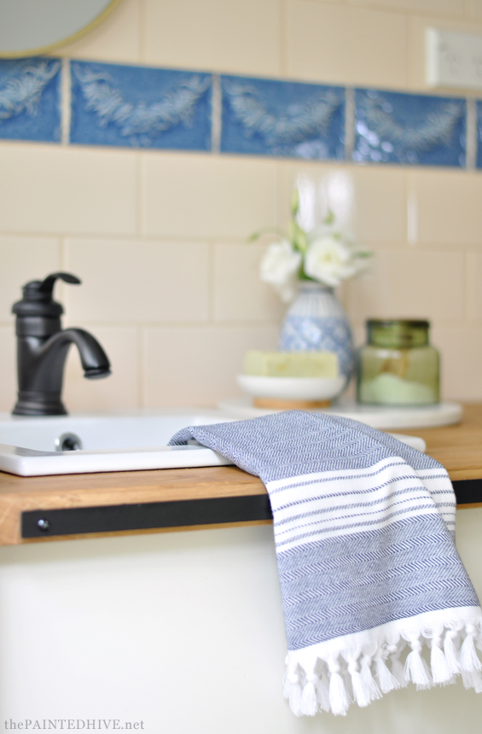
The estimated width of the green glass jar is 11 centimetres.
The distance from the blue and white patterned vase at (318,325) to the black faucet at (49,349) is 35 centimetres.
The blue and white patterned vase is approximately 10 centimetres in width.
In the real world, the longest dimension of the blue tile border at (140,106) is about 19 centimetres.
